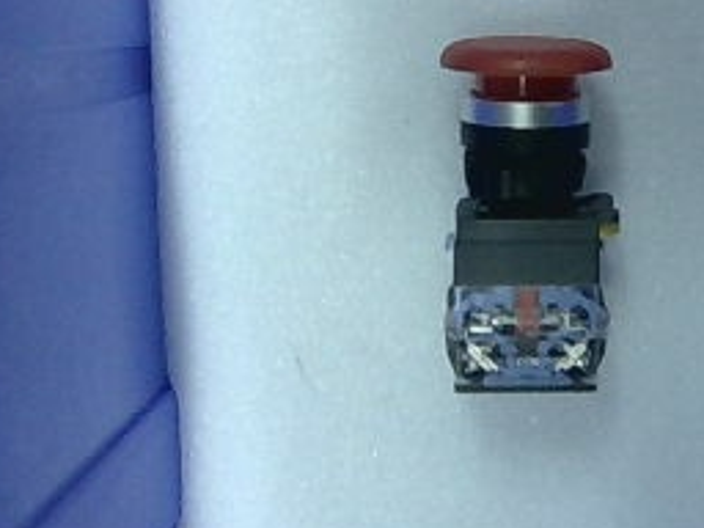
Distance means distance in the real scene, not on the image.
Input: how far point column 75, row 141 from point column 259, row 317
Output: 7.1 cm.
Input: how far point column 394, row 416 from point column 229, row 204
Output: 6.6 cm.
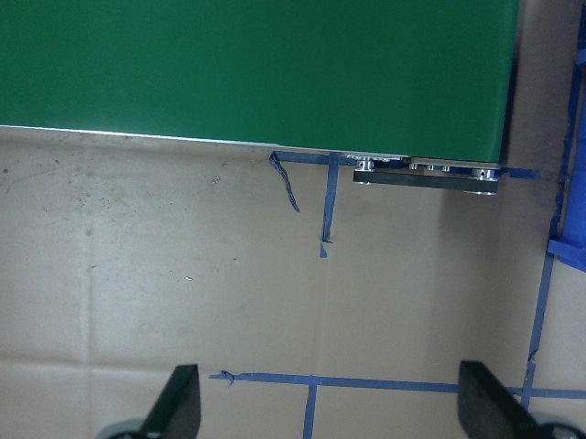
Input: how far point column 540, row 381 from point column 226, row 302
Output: 35.7 cm.
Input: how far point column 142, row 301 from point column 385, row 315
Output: 25.8 cm.
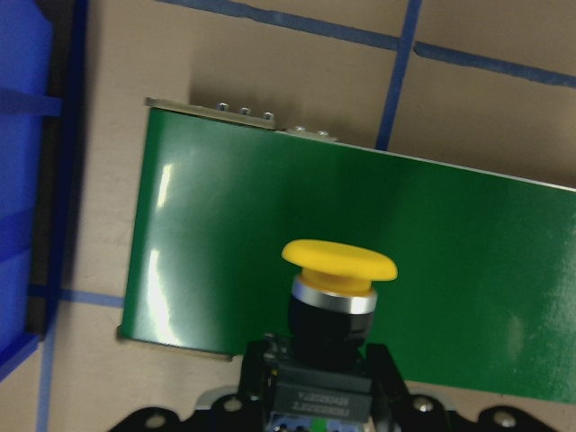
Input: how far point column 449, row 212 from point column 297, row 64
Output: 14.9 cm.
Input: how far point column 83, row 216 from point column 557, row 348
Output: 35.2 cm.
